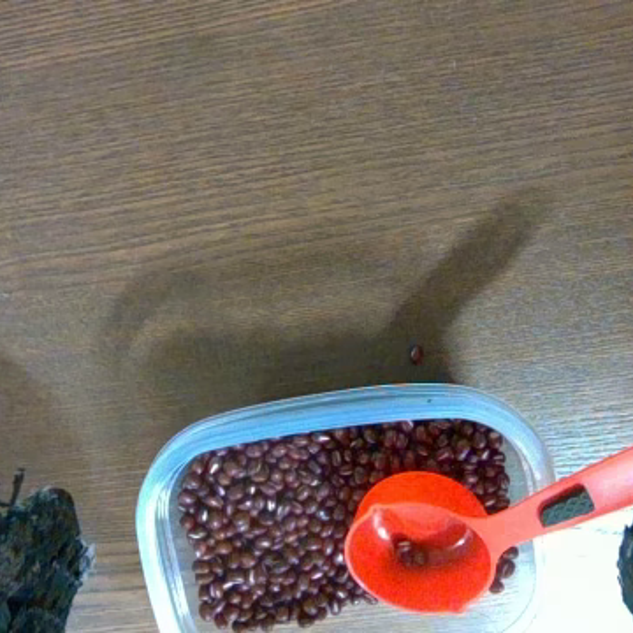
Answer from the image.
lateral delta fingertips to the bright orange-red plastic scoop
From here, 2.4 cm to the right.

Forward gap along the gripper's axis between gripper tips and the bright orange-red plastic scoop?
Roughly 11.2 cm.

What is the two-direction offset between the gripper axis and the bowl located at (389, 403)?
It's 1.1 cm to the right and 4.7 cm down.

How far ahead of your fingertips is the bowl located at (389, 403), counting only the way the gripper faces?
Roughly 10.7 cm.

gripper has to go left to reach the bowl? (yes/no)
no

